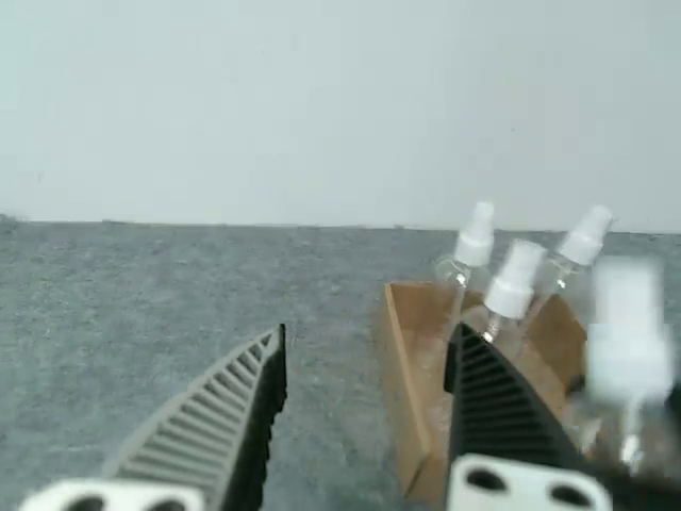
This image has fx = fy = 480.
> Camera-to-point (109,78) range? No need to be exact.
41 cm
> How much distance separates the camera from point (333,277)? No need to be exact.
46 cm
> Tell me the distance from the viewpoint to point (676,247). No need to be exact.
61 cm
